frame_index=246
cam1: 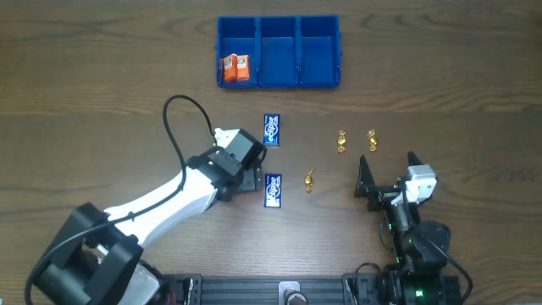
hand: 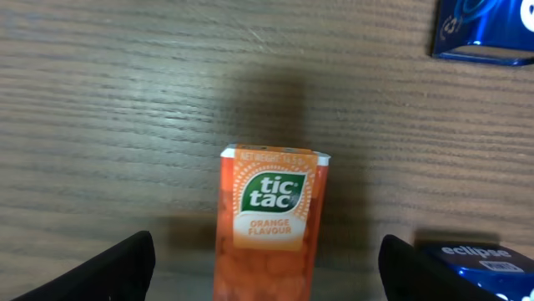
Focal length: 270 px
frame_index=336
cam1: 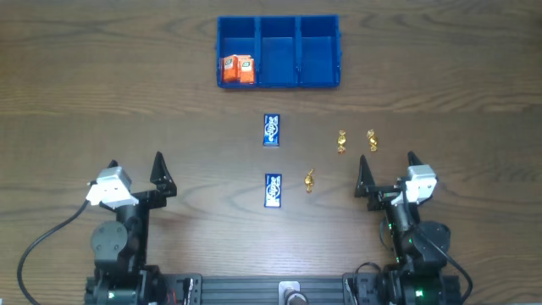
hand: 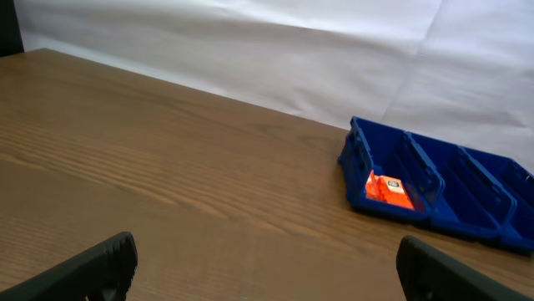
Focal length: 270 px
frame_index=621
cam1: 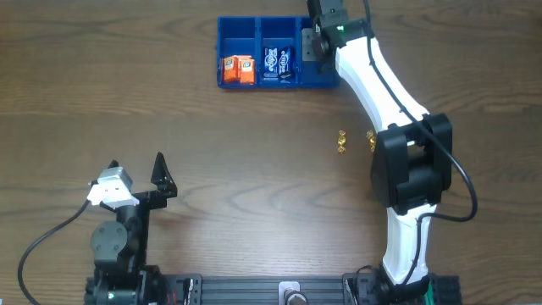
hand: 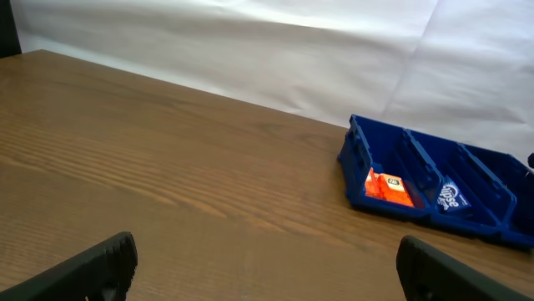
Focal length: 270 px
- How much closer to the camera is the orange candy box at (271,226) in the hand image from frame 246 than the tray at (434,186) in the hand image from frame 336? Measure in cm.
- 27 centimetres
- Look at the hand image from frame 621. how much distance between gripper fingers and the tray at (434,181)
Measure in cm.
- 34 centimetres
